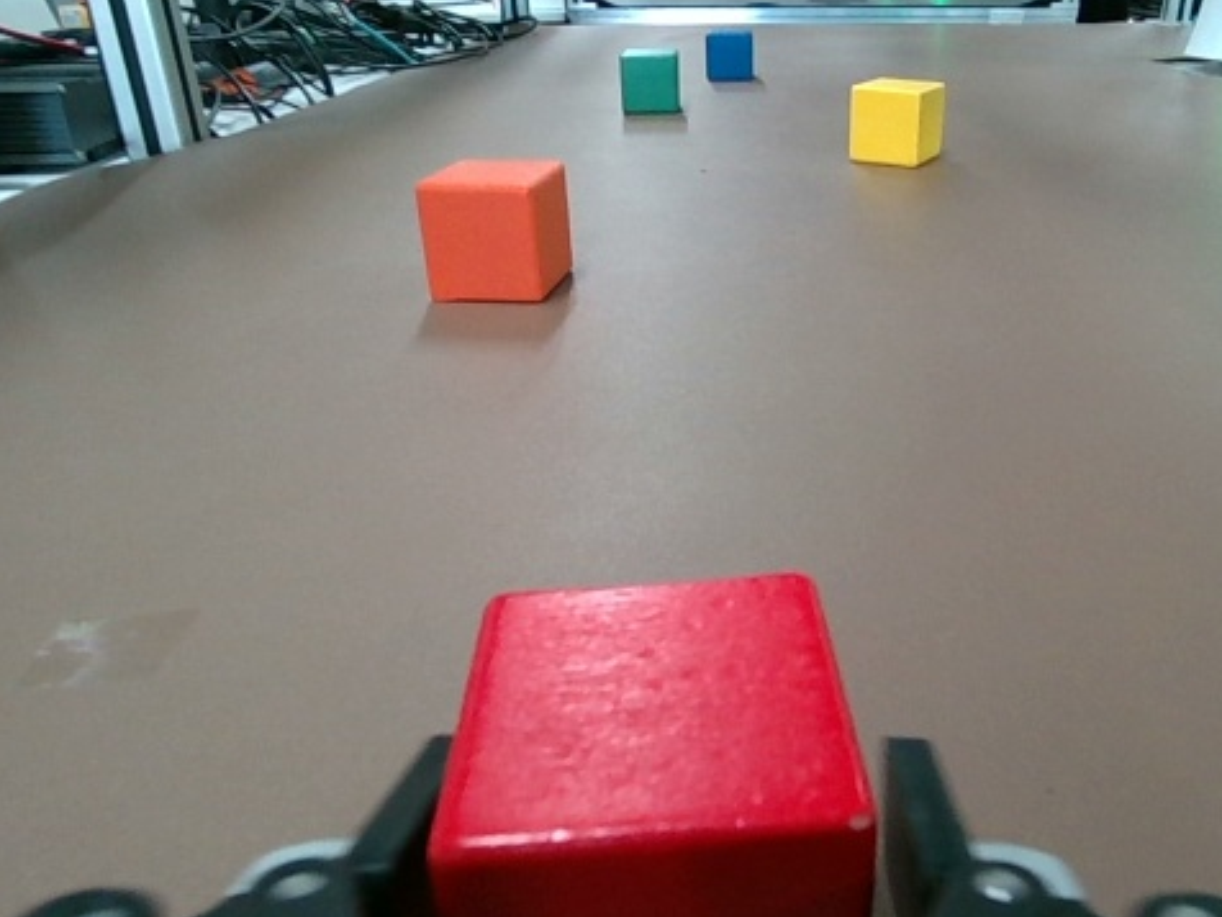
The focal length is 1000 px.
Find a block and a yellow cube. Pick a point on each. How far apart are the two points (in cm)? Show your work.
Block: pixel (658, 823), depth ≈ 10.7 cm
Yellow cube: pixel (897, 116), depth ≈ 64.7 cm
Offset in the image plane ≈ 25.6 cm
Depth offset = 64.7 − 10.7 = 54.0 cm
Distance = √(offset in the image plane² + depth offset²) = √(25.6² + 54.0²) = 59.8 cm
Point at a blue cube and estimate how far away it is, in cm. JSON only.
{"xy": [730, 52], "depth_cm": 106.0}
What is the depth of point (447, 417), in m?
0.313
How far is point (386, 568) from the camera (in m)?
0.236
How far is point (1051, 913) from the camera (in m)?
0.107
